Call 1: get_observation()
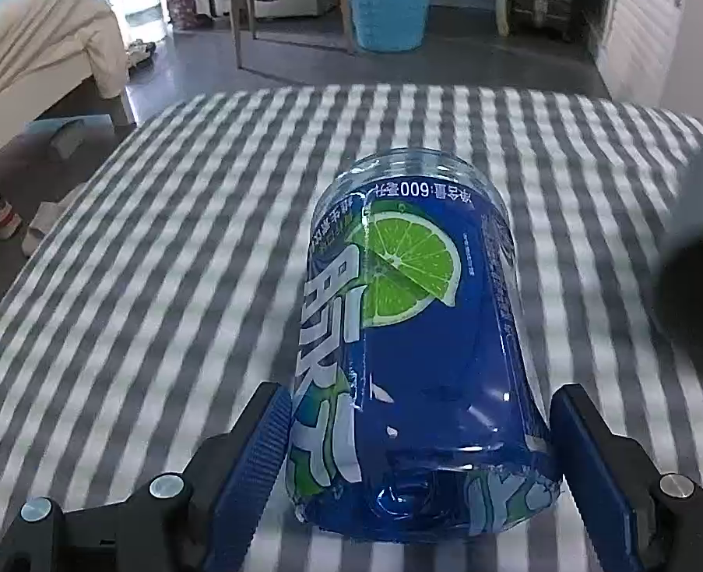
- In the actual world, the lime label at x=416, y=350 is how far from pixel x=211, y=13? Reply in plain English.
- Straight line: 2813 mm.
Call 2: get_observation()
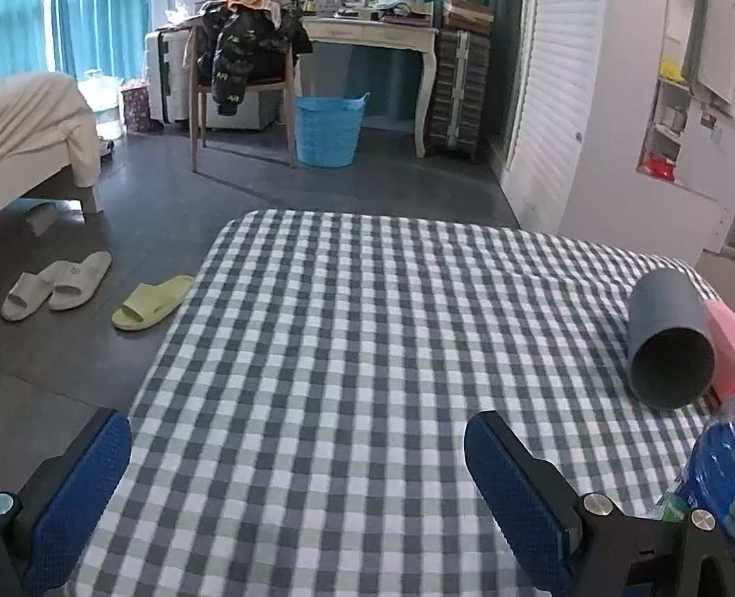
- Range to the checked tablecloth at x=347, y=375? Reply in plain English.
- Close to 261 mm.
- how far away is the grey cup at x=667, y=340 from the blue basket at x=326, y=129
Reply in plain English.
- 1839 mm or so.
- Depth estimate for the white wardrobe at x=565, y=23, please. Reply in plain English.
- 1192 mm, roughly.
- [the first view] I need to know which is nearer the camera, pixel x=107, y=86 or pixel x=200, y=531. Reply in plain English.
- Should be pixel x=200, y=531.
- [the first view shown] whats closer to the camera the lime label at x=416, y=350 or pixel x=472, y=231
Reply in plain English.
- The lime label at x=416, y=350 sits closer.
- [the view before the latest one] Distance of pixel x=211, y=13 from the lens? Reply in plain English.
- That's 2310 mm.
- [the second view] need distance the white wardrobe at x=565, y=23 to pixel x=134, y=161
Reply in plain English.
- That's roughly 2081 mm.
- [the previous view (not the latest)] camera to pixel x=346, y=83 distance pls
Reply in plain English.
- That's 1604 mm.
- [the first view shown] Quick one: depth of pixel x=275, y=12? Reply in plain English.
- Maybe 2231 mm.
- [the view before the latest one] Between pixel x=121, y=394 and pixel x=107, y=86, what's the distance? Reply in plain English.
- Looks like 1536 mm.
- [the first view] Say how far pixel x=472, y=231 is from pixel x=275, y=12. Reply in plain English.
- The distance is about 2582 mm.
